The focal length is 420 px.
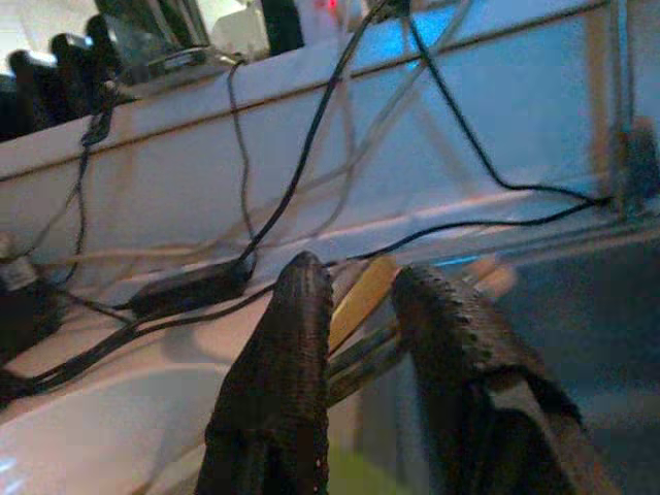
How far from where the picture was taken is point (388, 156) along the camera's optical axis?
1.460ft

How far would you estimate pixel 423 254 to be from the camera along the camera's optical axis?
43.6 cm

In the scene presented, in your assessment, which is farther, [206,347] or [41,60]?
[41,60]

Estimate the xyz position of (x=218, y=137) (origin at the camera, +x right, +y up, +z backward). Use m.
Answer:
(-0.123, 0.118, -0.452)

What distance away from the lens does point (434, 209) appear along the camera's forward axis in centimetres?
46.4

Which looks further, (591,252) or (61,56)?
(61,56)

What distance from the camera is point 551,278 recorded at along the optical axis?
372mm

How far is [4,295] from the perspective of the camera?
1.531 feet

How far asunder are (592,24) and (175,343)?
19.00 inches

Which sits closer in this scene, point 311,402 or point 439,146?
point 311,402

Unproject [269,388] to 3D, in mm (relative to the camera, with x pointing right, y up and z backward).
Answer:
(-9, -21, -61)

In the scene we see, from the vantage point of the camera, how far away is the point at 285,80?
0.417m

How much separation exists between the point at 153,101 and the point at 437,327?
0.453 meters

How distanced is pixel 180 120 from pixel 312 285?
1.368 ft

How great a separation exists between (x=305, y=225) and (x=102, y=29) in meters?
0.327

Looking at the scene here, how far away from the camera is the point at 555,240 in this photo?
0.388 metres

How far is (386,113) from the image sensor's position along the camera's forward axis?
426 mm
